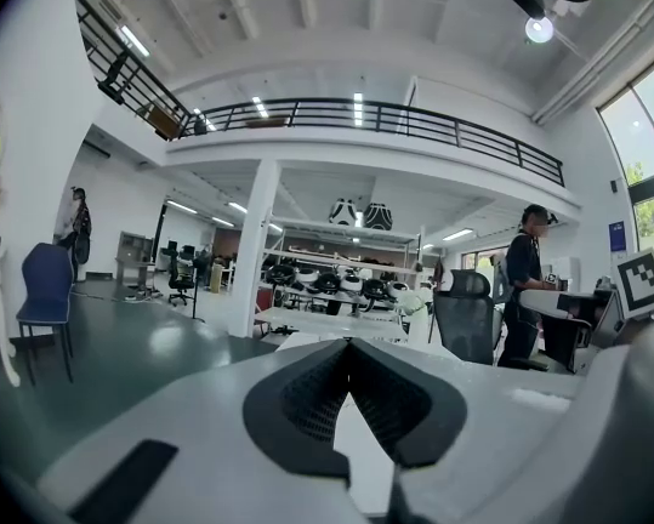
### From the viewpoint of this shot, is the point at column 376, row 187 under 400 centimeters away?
Yes.

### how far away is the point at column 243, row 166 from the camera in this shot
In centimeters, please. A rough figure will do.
Maybe 249 centimeters.

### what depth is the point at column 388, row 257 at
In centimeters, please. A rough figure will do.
The point at column 388, row 257 sits about 688 centimeters away.

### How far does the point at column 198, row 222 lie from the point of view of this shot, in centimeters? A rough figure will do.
That's 634 centimeters.

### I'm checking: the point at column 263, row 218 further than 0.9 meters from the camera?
Yes.

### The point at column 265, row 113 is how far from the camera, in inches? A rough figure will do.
Close to 102 inches.

